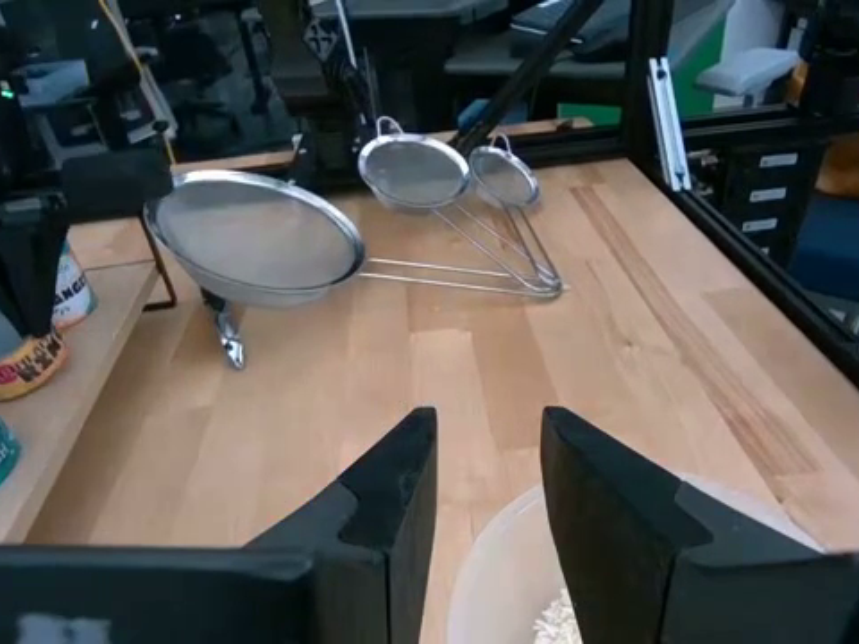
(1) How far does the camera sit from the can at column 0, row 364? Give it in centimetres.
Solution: 34.5 cm
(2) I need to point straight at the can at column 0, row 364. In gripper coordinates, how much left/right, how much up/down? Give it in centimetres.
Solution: left: 27.0 cm, down: 8.3 cm
